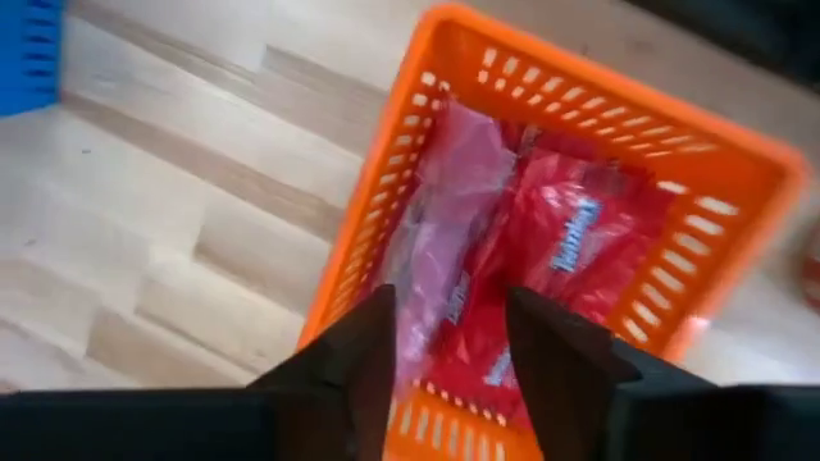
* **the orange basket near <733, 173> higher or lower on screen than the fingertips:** higher
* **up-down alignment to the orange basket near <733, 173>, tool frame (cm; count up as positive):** 2.9
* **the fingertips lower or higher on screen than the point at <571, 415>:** higher
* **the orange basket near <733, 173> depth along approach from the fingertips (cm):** 2.4
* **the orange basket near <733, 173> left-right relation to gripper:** right
